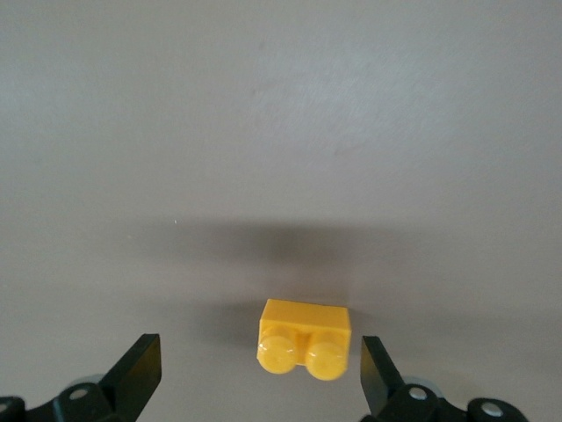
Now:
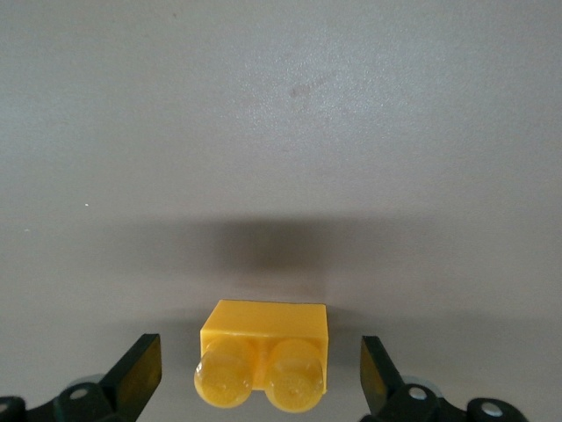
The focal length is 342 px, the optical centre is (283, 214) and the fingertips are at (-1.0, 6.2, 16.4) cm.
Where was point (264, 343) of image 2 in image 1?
[304, 331]
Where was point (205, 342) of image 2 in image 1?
[262, 328]
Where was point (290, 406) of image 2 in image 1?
[322, 376]
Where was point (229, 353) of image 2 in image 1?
[281, 337]
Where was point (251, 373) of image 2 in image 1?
[296, 352]
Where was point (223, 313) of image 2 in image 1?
[273, 308]
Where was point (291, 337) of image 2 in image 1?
[323, 328]
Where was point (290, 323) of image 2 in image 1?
[322, 318]
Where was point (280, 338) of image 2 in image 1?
[315, 328]
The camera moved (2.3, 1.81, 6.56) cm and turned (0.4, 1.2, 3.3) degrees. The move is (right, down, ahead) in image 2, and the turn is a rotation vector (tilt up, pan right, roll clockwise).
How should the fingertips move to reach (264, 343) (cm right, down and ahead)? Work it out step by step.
Same point in image 1: (304, 331)
Lens distortion: small
Corrected for the turn = (304, 331) rotated by (-0.4, -1.2, -3.3) degrees = (304, 332)
Disparity in x = 304 - 264 = 40 px
Pixels from centre = 304 - 283 = 21 px
Depth = (focal length * move right - pixels from centre * move ahead) / disparity = (342 * 2.3 - 21 * 6.56) / 40 = (786.6 - 137.76) / 40 = 648.84 / 40 = 16.2 cm
Right of the camera = (x - centre x) * depth / focal length = (264 - 283) * 16.2 / 342 = -0.9 cm
Down from the camera = (y - centre y) * depth / focal length = (343 - 214) * 16.2 / 342 = 6.1 cm
Offset = (right, down, depth) - fingertips = (-0.9, 6.1, 16.2) - (-1.0, 6.2, 16.4) = (0.1, -0.1, -0.2) cm
Is that point where the fingertips would close? yes
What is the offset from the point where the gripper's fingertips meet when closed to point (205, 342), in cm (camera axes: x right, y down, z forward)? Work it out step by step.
Same point in image 1: (262, 328)
Lens distortion: small
Corrected for the turn = (262, 328) rotated by (-0.4, -1.2, -3.3) degrees = (261, 332)
Disparity in x = 261 - 205 = 56 px
Pixels from centre = 261 - 283 = -22 px
Depth = (focal length * move right - pixels from centre * move ahead) / disparity = (342 * 2.3 - (-22) * 6.56) / 56 = (786.6 - (-144.32)) / 56 = 930.92 / 56 = 16.6 cm
Right of the camera = (x - centre x) * depth / focal length = (205 - 283) * 16.6 / 342 = -3.8 cm
Down from the camera = (y - centre y) * depth / focal length = (342 - 214) * 16.6 / 342 = 6.2 cm
Offset = (right, down, depth) - fingertips = (-3.8, 6.2, 16.6) - (-1.0, 6.2, 16.4) = (-2.8, 0.0, 0.2) cm
Is that point where the fingertips would close? maybe
